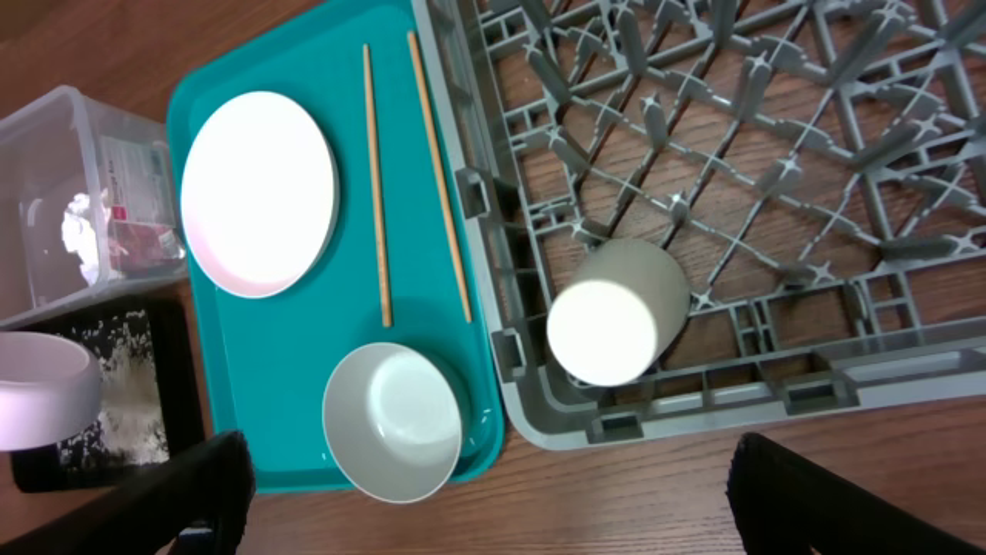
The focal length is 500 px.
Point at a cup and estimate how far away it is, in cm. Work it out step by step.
Location: (618, 315)
Edges: (574, 279), (665, 348)
Span in the image = √((665 − 574)² + (348 − 279)²) = 114 px
Physical span ≈ 5.6 cm
Distance = focal length × physical span / span in the image = 500 × 5.6 / 114 = 24.6 cm
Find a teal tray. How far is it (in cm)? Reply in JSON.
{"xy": [279, 339], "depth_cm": 47.0}
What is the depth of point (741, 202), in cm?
31.9
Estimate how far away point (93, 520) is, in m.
0.061
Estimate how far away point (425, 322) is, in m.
0.410
